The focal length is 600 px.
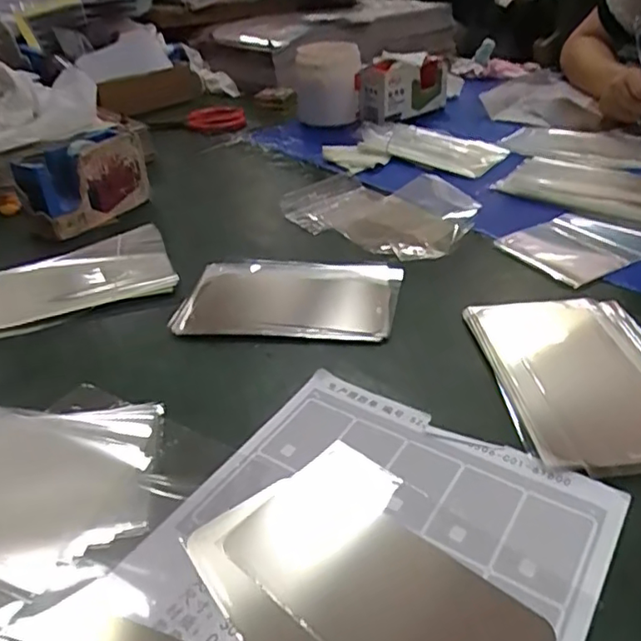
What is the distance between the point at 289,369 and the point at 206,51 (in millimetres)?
973

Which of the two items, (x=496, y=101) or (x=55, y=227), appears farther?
(x=496, y=101)

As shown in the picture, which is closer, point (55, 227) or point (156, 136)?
point (55, 227)

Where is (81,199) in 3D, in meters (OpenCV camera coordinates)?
(-0.252, -0.128, 0.634)

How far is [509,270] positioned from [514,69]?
75.5 centimetres

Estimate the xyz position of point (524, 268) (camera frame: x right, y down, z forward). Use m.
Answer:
(0.184, -0.047, 0.540)

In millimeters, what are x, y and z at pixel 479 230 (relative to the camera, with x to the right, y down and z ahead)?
(155, -88, 587)

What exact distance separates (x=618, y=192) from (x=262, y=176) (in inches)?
16.78

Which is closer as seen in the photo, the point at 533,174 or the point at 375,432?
the point at 375,432

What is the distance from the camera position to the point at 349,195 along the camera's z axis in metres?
0.705

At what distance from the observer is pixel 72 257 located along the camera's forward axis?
580mm

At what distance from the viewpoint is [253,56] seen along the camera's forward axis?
1165 millimetres

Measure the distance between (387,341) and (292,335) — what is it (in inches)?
2.92

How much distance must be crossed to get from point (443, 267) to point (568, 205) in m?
0.194

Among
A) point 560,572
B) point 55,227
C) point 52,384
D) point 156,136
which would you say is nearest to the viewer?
point 560,572

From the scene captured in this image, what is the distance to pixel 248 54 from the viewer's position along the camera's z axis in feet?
3.870

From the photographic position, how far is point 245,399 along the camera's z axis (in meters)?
0.431

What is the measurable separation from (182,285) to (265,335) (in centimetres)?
10.4

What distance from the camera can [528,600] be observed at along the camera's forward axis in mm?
285

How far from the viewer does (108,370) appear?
17.53 inches

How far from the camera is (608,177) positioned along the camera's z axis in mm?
670

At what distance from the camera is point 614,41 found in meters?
1.014

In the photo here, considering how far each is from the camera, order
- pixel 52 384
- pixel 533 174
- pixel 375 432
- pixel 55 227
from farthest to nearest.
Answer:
pixel 533 174
pixel 55 227
pixel 52 384
pixel 375 432
